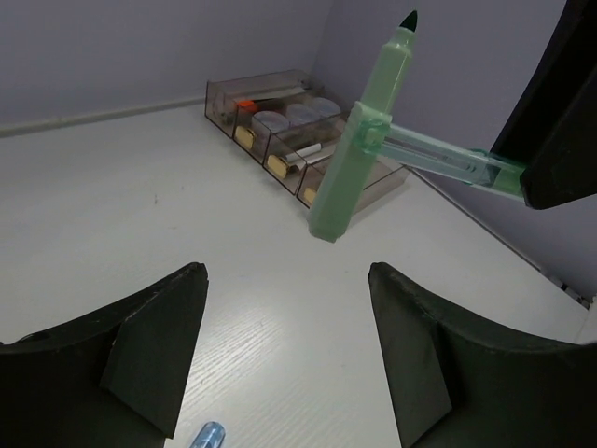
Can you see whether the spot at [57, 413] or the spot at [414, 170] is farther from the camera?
The spot at [414, 170]
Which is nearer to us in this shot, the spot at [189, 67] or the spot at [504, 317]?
The spot at [504, 317]
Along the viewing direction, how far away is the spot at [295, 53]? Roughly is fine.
~80 cm
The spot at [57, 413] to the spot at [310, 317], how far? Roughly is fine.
~37 cm
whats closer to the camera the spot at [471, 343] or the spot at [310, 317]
The spot at [471, 343]
